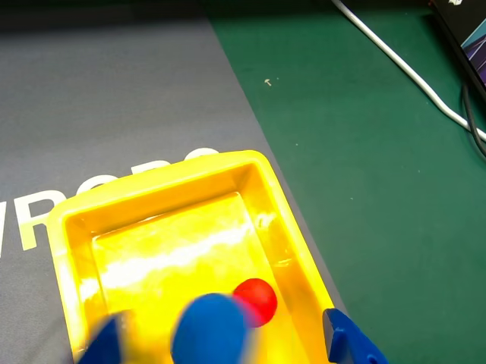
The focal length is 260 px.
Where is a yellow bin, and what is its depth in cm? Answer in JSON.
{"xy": [159, 238], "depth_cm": 22.5}
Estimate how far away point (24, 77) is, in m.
0.258
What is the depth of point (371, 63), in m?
0.368
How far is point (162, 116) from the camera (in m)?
0.275
